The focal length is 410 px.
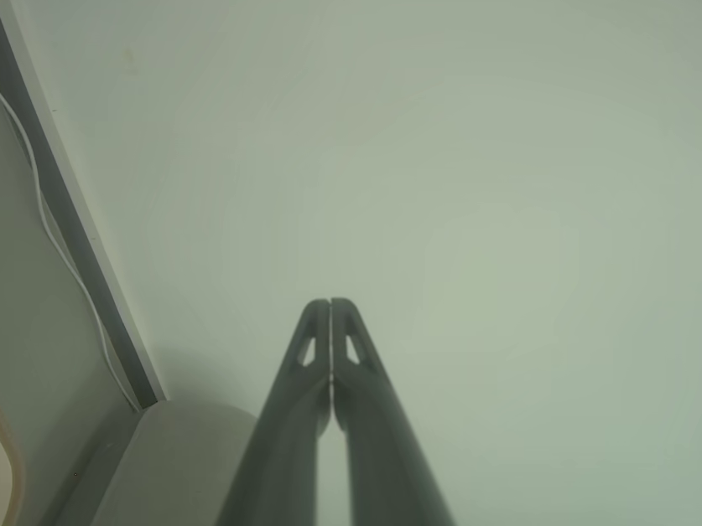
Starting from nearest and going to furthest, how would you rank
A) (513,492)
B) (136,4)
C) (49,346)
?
(136,4) → (49,346) → (513,492)

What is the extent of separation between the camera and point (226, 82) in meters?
0.587

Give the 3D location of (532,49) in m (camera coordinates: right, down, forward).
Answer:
(0.244, -0.287, 0.560)

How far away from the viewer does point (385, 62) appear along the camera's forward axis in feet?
1.873

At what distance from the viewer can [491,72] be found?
0.575m

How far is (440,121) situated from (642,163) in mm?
318

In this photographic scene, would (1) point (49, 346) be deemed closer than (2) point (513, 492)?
Yes

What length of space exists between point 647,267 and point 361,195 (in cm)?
51.4

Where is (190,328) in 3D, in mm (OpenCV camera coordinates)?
(-324, 133, 813)

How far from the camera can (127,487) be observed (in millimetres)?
600

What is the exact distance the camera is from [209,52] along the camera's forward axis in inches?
22.35

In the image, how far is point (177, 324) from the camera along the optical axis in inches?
31.79

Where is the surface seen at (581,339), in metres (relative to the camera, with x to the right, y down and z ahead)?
(0.446, 0.148, 0.791)

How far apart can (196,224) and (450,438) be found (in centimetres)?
73.1

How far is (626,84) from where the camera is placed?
22.71 inches

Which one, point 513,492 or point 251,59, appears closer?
point 251,59

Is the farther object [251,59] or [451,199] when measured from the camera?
[451,199]

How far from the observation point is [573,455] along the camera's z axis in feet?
3.124

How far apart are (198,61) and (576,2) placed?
508mm

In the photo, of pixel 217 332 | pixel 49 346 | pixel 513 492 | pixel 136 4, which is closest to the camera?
pixel 136 4

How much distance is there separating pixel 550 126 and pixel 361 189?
0.957 ft

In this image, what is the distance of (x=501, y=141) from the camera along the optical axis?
62.0cm

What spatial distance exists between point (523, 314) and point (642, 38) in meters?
0.458
